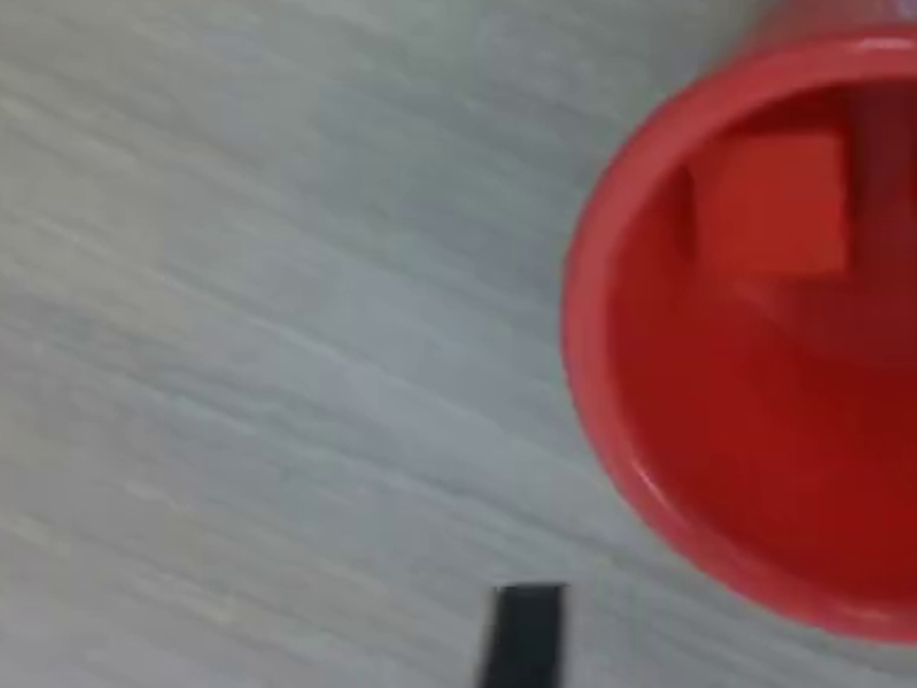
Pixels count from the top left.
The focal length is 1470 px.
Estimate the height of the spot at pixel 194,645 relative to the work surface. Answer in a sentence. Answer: The spot at pixel 194,645 is 0.0 cm above the work surface.
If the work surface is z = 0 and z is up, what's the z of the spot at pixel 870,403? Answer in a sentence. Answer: The spot at pixel 870,403 is 2.3 cm above the work surface.
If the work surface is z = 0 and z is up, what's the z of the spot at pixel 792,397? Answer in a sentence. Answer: Relative to the work surface, the height of the spot at pixel 792,397 is 2.9 cm.
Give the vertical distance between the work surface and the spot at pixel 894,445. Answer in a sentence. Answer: Measured up from the work surface, the spot at pixel 894,445 is at 3.6 cm.
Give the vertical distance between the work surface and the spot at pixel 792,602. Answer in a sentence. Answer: Relative to the work surface, the height of the spot at pixel 792,602 is 7.6 cm.
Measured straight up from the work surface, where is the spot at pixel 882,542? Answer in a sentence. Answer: Measured up from the work surface, the spot at pixel 882,542 is at 6.1 cm.
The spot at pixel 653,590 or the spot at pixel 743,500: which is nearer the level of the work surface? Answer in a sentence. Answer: The one that's lower is the spot at pixel 653,590.
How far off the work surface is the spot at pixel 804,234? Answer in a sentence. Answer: Relative to the work surface, the height of the spot at pixel 804,234 is 3.1 cm.
